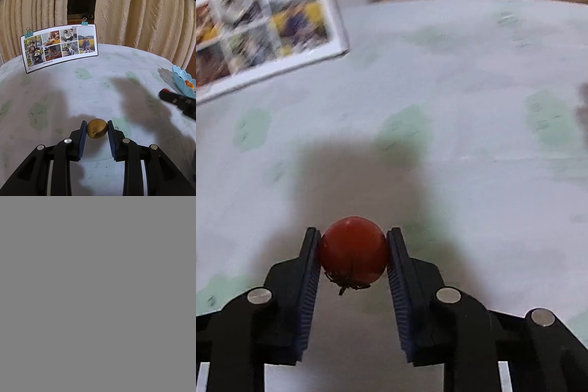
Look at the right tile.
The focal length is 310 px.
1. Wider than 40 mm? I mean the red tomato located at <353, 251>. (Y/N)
N.
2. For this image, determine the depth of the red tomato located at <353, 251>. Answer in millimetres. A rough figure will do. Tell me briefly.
110 mm from the camera.
